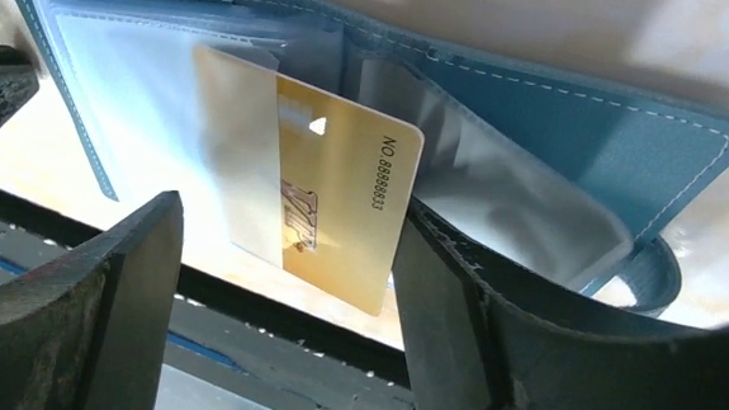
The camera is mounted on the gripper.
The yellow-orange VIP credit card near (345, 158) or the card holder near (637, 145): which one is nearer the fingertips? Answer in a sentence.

The answer is the yellow-orange VIP credit card.

